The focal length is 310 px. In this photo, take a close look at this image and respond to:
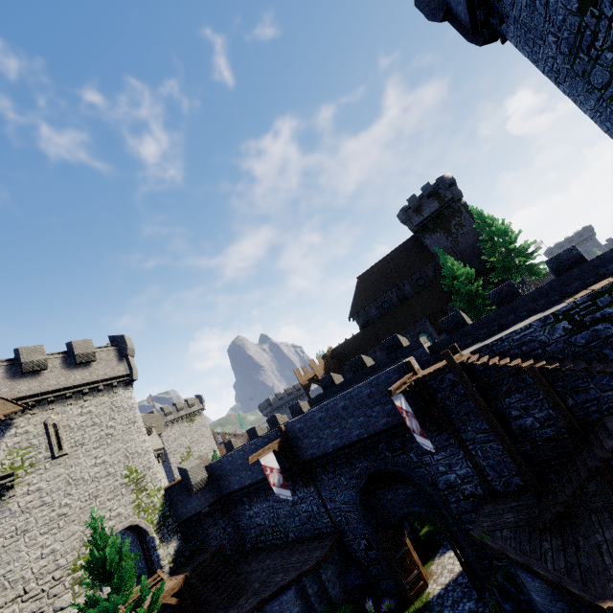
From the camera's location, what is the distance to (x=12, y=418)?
19.2m

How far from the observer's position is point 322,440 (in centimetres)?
1862

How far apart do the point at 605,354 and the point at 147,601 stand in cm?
2632

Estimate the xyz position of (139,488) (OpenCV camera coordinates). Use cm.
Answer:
(-1195, 1297, 2191)

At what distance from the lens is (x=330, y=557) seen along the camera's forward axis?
17656mm

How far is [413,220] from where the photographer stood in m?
41.8

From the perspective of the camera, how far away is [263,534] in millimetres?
22516

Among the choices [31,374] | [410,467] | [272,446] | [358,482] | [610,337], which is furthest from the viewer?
[31,374]

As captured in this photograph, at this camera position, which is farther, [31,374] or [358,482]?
[31,374]

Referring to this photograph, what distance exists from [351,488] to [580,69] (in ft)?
67.3

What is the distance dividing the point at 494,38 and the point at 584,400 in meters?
14.3

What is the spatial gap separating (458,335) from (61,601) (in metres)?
26.2

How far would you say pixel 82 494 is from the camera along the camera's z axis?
1966cm

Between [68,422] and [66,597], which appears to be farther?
[68,422]

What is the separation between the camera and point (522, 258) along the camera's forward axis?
31.6 metres

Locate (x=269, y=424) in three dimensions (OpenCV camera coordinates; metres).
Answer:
(-3.23, 10.35, 26.81)

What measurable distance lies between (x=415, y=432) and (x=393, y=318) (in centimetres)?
3085

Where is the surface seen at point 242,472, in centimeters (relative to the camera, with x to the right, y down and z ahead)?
(-473, 1234, 2277)

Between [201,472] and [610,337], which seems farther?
[201,472]

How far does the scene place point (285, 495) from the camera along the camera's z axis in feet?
57.3

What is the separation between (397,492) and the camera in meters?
17.6

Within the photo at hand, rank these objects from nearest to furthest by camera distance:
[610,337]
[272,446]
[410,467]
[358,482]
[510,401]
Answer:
[610,337]
[510,401]
[410,467]
[358,482]
[272,446]

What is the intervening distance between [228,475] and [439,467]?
1600cm
